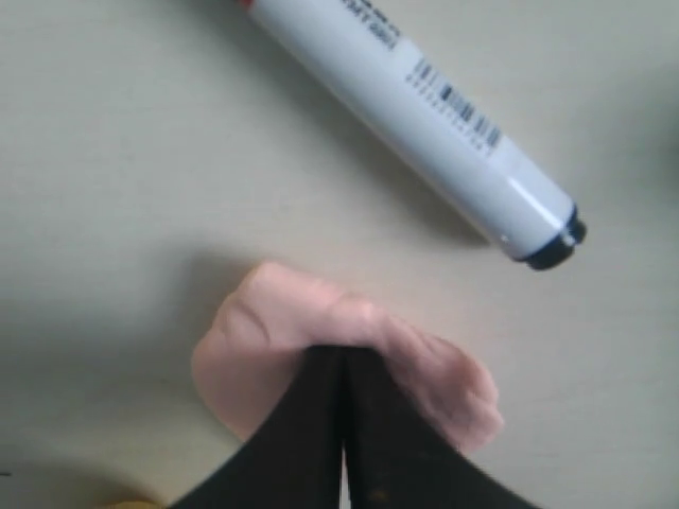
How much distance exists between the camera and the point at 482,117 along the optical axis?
7.8cm

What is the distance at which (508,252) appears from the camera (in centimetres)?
8.6

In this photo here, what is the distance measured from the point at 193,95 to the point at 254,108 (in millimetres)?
11

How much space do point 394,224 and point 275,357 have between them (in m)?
0.04

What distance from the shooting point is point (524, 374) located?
11.3 cm

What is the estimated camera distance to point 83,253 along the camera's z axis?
10.9 cm

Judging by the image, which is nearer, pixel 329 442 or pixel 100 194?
pixel 329 442

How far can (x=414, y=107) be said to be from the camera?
7.7 cm

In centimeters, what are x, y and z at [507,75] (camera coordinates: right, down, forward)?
(2.8, -2.6, 8.8)

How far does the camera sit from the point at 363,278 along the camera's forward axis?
0.348 feet

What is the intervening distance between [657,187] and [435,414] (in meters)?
0.06

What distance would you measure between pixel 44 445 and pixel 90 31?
0.10m

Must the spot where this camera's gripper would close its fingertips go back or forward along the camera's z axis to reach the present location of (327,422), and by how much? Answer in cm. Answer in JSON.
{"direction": "back", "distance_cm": 3.8}

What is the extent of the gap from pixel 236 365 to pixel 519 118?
7.2cm

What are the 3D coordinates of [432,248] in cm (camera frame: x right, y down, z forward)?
(1.9, 0.3, 10.2)

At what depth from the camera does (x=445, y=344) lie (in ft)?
0.34

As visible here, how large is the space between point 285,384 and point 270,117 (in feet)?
0.17

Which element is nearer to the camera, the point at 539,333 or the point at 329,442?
the point at 329,442

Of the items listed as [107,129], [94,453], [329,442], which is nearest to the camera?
[329,442]

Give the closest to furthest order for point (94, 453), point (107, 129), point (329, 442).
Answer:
1. point (329, 442)
2. point (107, 129)
3. point (94, 453)

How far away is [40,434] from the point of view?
13.3cm

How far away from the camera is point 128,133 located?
0.10m

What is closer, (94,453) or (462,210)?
(462,210)

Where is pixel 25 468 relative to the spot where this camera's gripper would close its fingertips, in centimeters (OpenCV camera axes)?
(-8.4, 2.8, 1.9)

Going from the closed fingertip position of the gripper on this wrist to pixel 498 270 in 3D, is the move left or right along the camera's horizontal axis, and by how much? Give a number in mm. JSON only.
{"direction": "right", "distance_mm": 30}

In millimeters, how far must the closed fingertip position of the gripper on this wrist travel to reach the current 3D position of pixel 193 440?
42

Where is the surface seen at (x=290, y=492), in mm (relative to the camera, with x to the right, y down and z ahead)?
(-6, 31, 63)
